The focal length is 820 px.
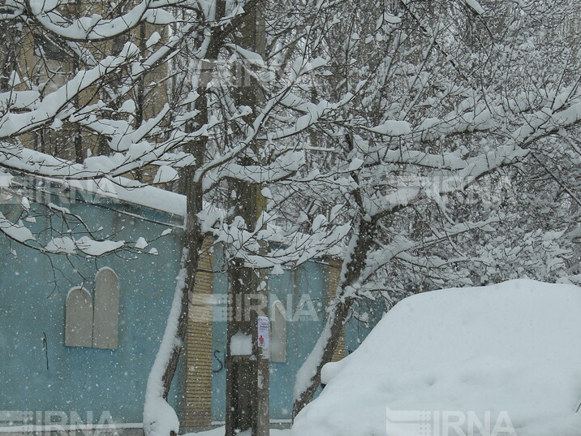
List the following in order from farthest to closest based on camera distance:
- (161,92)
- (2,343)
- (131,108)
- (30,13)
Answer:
(161,92) > (2,343) > (131,108) > (30,13)

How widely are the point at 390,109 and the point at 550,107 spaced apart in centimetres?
232

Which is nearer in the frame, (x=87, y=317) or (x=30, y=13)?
(x=30, y=13)

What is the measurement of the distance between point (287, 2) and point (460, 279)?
5.65 meters

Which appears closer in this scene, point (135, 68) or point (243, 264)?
point (135, 68)

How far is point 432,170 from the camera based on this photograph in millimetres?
11355

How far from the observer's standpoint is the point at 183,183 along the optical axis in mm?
17684

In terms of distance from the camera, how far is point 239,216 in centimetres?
932

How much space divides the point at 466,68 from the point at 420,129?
360cm

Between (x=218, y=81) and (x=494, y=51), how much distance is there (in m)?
6.28

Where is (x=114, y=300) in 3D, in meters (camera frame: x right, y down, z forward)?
(-2.56, 1.18, 11.67)

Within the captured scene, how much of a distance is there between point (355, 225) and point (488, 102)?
8.33 feet

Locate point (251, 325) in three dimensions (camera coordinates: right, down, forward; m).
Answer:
(-0.48, 1.32, 9.94)

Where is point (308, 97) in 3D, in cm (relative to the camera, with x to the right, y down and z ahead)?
(28, -190, 1302)

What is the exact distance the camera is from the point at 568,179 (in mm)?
14306

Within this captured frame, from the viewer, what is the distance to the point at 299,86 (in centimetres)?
943

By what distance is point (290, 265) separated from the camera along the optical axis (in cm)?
1004

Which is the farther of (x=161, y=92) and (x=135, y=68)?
(x=161, y=92)

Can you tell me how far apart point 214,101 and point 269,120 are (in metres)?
0.94

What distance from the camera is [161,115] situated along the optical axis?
6.68 metres

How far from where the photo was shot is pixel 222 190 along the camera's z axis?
19.5m

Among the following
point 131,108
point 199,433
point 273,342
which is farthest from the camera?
point 273,342

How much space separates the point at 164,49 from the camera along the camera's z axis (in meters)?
7.10
